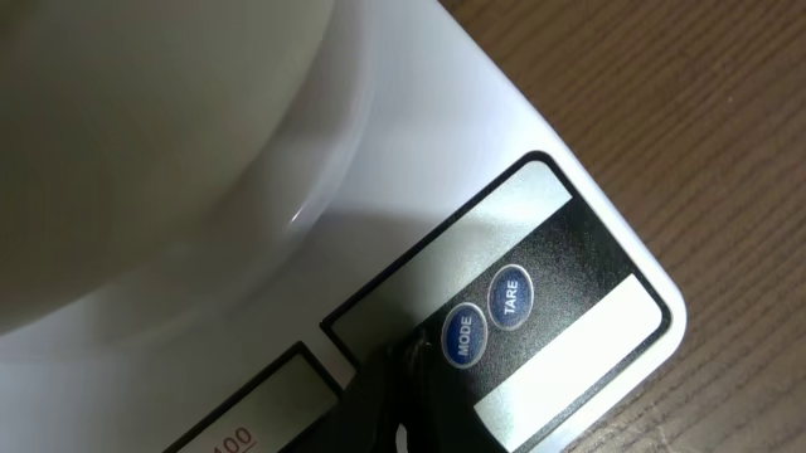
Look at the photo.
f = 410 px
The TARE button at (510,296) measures 11 mm across.
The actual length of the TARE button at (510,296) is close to 15 mm.
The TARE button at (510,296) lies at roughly 96 mm from the camera.
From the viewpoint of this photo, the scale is 94 mm away.
